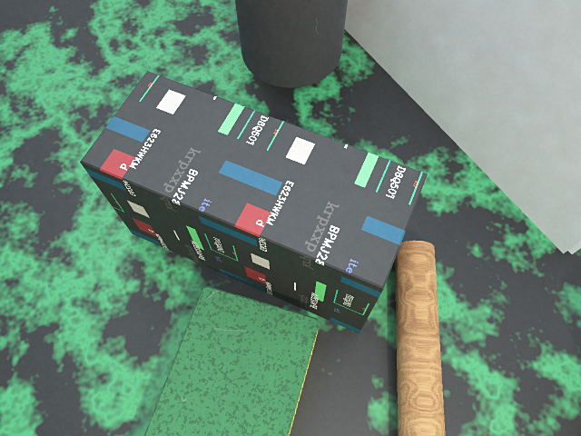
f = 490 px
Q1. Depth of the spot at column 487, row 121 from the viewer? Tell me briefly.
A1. Roughly 32.3 cm from the viewpoint.

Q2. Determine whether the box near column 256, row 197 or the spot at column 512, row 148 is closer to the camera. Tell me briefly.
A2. The box near column 256, row 197, it seems.

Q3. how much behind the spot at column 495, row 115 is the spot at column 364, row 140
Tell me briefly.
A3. Approximately 5.1 cm.

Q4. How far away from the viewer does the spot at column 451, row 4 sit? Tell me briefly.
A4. Maybe 29.6 cm.

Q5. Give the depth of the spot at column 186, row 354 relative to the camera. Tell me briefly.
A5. 26.3 cm.

